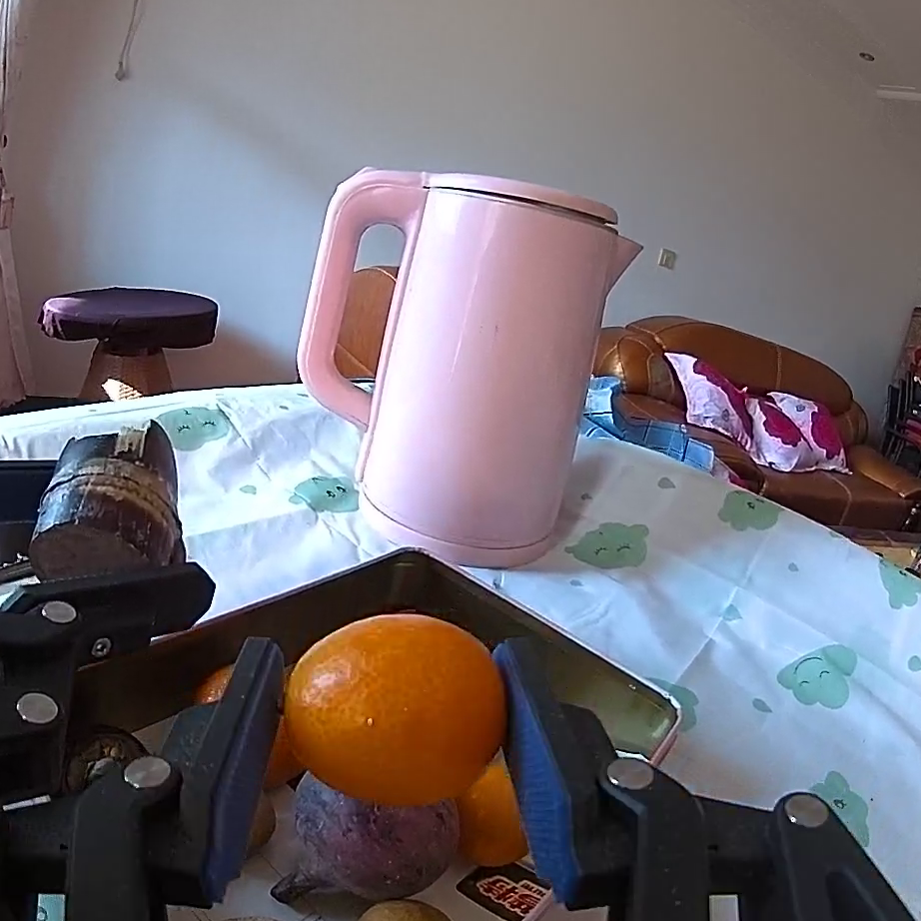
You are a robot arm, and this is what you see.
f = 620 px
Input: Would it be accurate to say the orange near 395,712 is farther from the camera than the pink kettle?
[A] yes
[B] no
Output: B
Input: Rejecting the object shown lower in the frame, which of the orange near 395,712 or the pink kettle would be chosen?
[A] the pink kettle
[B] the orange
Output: A
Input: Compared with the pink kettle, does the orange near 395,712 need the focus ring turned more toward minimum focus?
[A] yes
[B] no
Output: A
